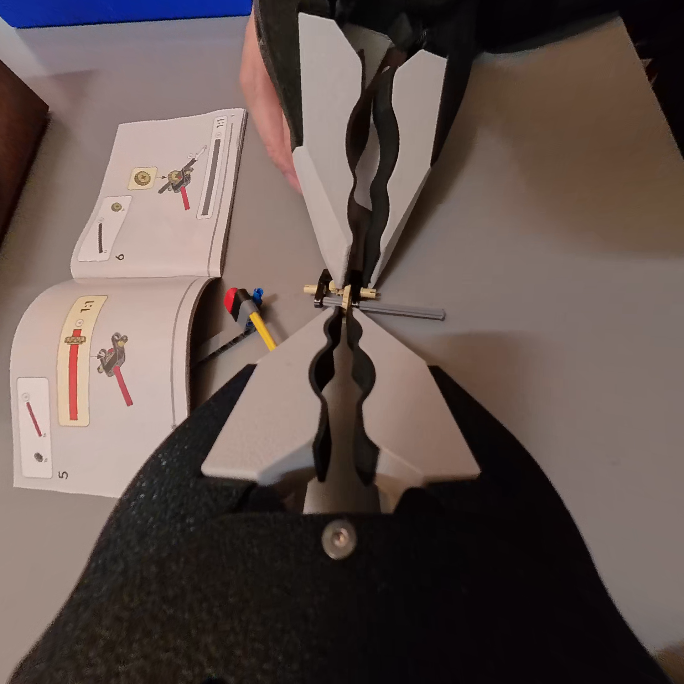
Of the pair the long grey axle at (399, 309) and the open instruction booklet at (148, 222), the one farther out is the open instruction booklet.
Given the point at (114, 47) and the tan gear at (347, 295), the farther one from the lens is the point at (114, 47).
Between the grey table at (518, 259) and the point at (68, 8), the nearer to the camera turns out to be the grey table at (518, 259).
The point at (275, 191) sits 194 mm from the camera.
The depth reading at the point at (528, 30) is 188 mm.
